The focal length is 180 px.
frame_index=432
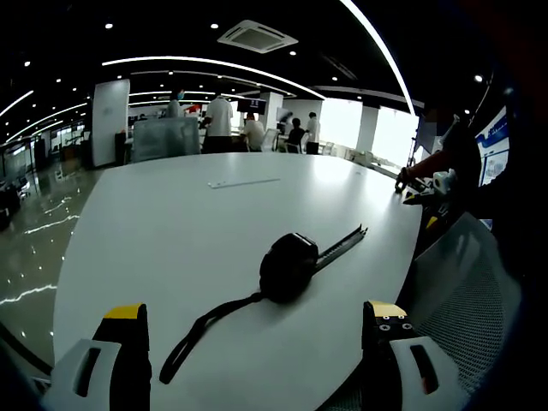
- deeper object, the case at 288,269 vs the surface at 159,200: the surface at 159,200
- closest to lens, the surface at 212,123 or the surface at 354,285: the surface at 354,285
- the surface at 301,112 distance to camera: 603.4 centimeters
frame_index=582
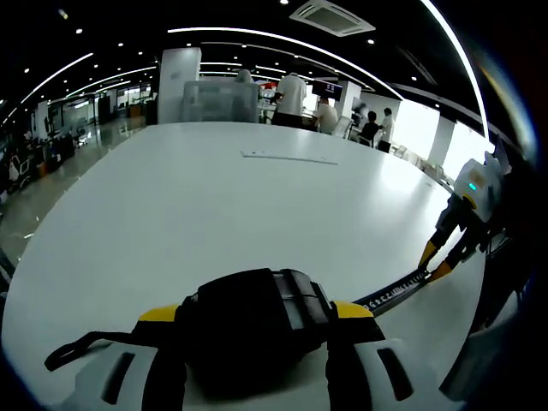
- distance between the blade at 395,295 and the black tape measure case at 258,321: 18.6 centimeters
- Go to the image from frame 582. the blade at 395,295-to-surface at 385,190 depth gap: 24.2 centimeters
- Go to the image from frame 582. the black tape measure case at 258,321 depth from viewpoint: 6.1 centimeters
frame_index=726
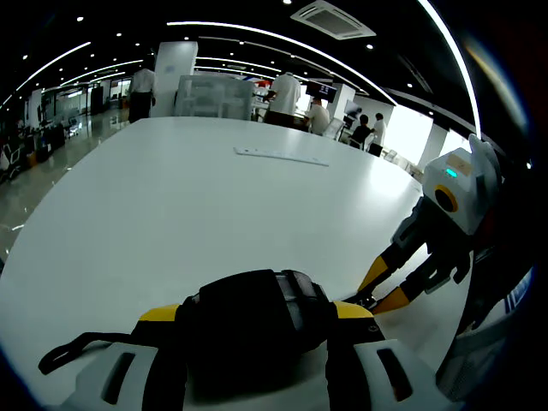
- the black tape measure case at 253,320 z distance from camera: 6.2 centimeters
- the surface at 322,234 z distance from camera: 23.8 centimeters
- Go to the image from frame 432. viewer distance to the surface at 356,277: 27.2 centimeters
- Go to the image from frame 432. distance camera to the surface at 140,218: 32.7 centimeters
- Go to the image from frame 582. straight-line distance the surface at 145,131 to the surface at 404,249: 86.9 centimeters
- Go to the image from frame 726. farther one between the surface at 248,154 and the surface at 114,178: the surface at 248,154
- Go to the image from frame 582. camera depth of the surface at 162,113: 336.9 centimeters
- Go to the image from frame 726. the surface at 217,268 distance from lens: 16.3 centimeters
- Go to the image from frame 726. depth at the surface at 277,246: 20.3 centimeters
